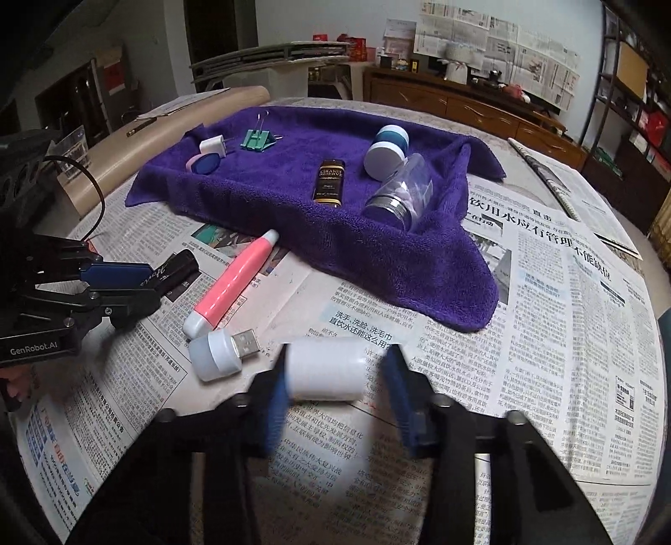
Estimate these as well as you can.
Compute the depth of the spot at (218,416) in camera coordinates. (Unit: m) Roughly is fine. 0.07 meters
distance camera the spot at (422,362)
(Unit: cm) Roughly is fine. 13 centimeters
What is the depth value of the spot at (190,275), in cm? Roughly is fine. 16 centimeters
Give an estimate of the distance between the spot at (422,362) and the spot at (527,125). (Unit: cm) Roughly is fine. 208 centimeters
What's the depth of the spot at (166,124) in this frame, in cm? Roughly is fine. 33 centimeters
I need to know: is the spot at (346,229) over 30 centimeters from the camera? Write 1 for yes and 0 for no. 0
